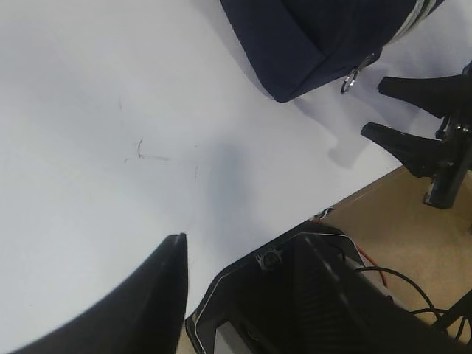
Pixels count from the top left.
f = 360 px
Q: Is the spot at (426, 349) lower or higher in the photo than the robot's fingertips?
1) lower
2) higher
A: 1)
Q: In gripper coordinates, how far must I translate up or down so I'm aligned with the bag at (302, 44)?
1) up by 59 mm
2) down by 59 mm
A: 1)
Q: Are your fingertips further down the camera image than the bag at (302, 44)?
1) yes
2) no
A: 1)
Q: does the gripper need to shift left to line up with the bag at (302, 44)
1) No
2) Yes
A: 1)
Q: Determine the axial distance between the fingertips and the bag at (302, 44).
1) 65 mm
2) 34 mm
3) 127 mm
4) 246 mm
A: 4)
